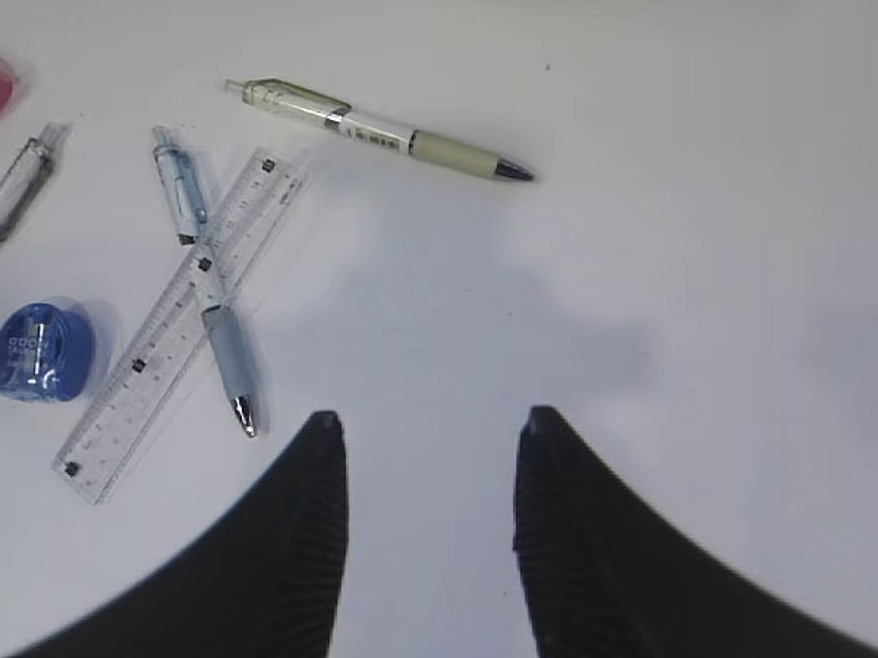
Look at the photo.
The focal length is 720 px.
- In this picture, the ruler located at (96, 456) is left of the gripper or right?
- left
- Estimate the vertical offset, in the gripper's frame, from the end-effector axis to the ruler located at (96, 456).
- down 11.7 centimeters
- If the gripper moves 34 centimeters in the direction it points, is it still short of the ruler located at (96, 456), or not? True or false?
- false
